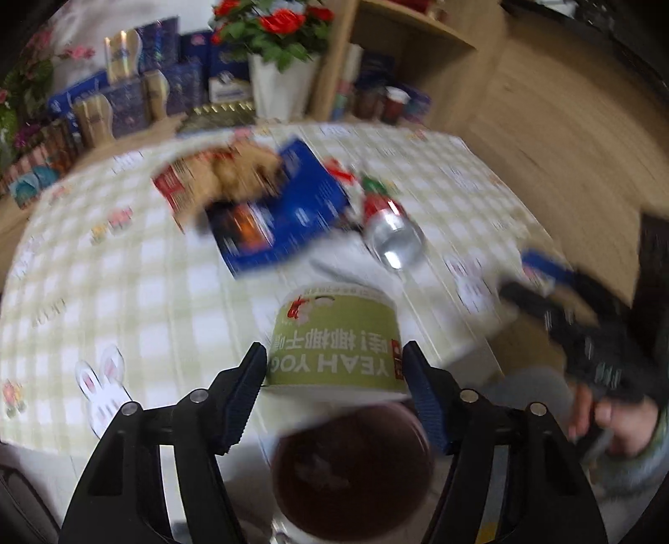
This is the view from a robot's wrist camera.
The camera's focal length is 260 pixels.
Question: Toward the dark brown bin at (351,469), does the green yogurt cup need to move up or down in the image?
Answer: down

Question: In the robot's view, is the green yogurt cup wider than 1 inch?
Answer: yep

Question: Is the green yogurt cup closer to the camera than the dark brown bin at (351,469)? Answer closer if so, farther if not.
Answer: closer

